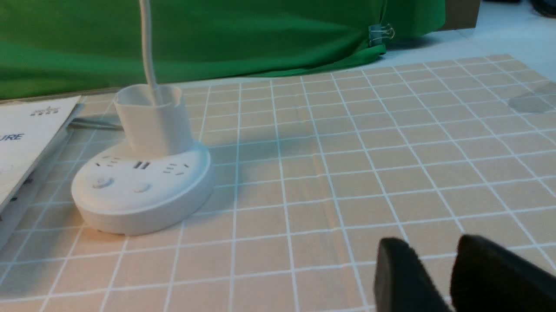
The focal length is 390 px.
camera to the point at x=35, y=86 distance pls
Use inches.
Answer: Close to 22.8 in.
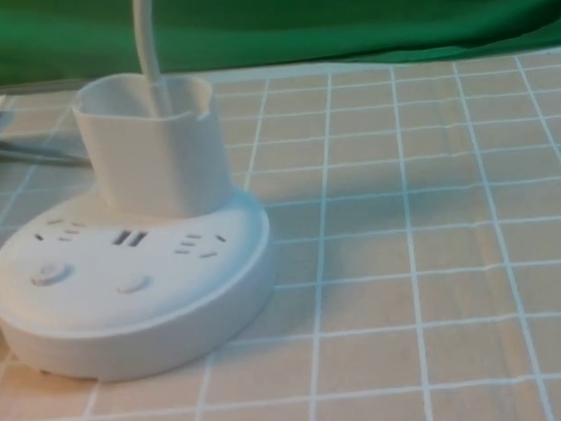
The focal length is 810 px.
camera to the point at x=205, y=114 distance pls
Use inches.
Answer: Close to 15.2 in.
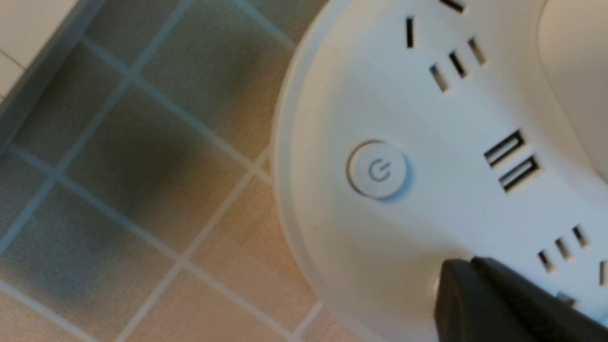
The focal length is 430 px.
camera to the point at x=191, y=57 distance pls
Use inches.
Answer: Close to 5.0 in.
